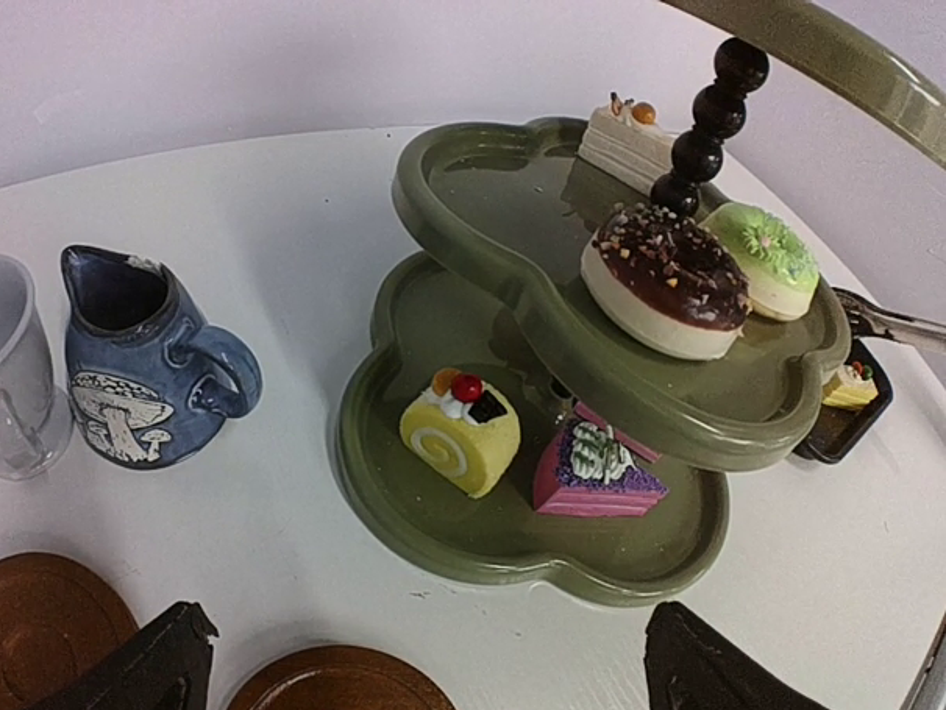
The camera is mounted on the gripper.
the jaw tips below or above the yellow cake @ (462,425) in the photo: below
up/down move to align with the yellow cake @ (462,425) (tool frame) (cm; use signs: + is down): +5
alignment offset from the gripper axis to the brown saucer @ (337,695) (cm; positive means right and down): -4, +13
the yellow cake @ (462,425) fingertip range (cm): 16
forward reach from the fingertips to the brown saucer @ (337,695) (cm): 6
